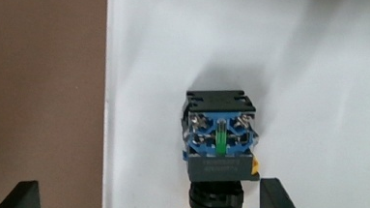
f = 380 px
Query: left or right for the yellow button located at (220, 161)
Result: Right
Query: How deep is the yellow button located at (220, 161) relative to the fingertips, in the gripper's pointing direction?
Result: Around 26 millimetres
